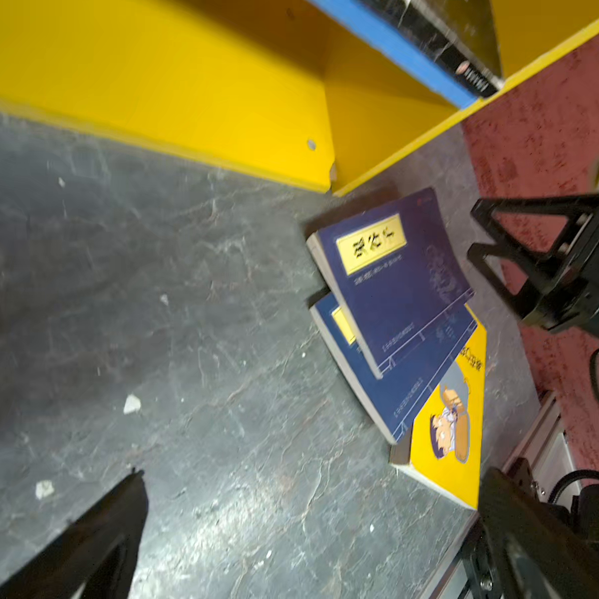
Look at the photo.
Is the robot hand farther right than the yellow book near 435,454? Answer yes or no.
no

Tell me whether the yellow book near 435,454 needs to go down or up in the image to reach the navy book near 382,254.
up

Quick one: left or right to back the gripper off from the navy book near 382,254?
left

